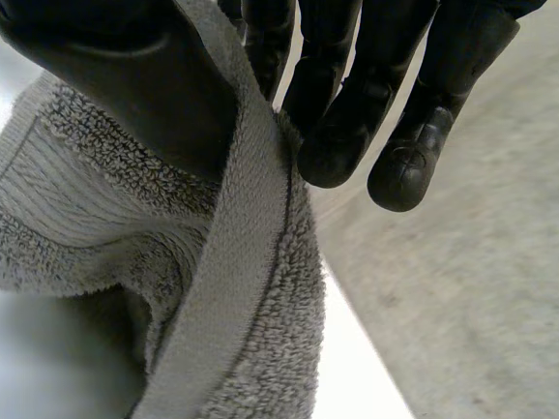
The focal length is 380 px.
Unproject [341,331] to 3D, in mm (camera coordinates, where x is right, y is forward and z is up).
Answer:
(103, 630, -202)

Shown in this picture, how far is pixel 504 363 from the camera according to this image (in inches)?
23.38

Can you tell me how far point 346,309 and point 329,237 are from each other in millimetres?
147

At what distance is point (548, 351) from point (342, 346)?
12.08 inches

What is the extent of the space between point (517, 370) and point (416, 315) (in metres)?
0.165

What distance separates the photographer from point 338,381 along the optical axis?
519 mm

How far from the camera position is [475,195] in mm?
650

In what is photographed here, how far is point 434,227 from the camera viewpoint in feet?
2.216

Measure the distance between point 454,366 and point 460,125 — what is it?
1.359 ft

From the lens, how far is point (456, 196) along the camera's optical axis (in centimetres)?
66.3

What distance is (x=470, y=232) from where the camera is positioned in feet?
2.115

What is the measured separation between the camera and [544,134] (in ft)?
2.008

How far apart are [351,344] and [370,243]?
19.5 centimetres

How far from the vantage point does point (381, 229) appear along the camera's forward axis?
721 millimetres

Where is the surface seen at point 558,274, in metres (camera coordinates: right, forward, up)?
(0.424, 0.576, -0.098)

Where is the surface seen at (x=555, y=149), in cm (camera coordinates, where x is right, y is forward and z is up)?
(43.7, 60.2, 9.5)

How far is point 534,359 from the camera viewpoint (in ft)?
1.889

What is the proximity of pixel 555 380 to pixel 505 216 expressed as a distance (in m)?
0.254
